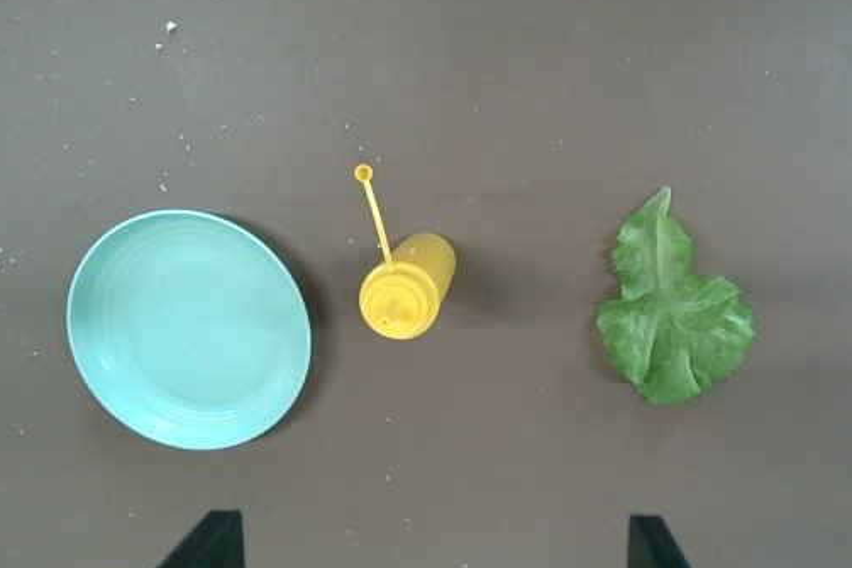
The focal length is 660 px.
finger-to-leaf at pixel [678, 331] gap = 396 mm
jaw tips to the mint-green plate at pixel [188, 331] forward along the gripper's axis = 380 mm
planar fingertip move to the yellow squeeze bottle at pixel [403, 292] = 34 mm left, then 34 mm up
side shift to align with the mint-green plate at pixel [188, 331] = 231 mm left
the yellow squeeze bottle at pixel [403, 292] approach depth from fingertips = 218 mm
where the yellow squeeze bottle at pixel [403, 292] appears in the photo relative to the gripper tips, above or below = above
